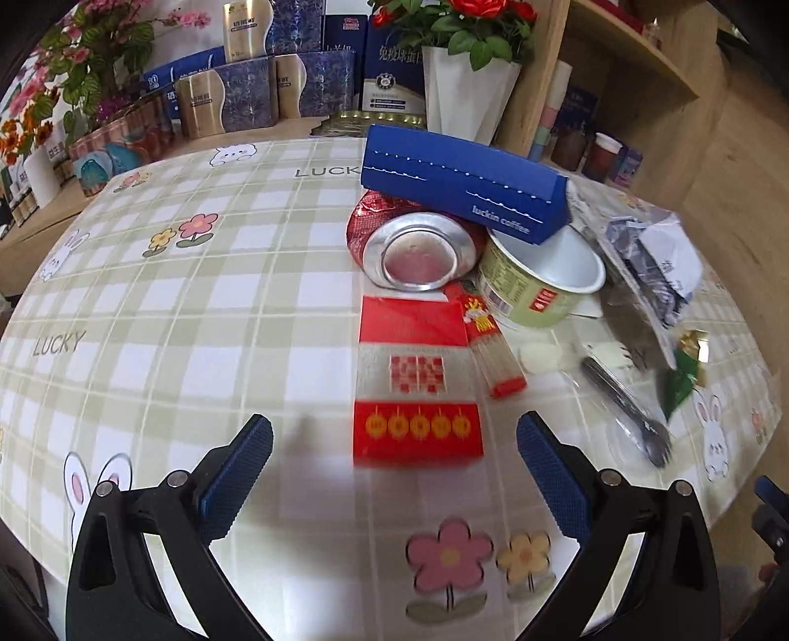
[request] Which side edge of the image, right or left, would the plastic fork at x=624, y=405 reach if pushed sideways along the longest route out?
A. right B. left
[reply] B
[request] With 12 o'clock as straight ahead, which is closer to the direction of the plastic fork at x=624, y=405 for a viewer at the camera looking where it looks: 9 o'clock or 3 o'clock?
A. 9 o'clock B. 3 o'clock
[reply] B
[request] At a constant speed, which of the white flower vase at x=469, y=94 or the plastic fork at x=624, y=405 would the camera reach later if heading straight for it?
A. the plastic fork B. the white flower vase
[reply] B
